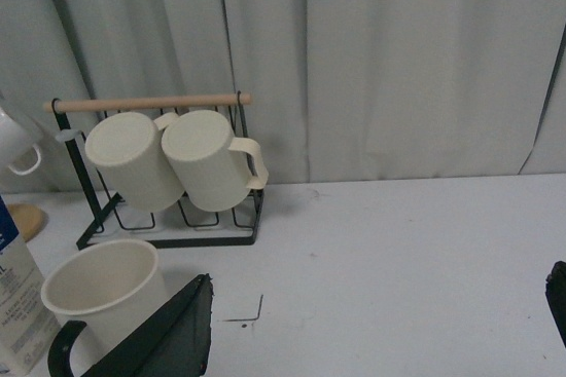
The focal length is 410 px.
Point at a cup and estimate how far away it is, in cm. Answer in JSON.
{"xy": [204, 153], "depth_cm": 42.6}
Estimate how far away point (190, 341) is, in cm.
8.5
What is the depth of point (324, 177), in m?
0.651
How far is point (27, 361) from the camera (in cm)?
37.9
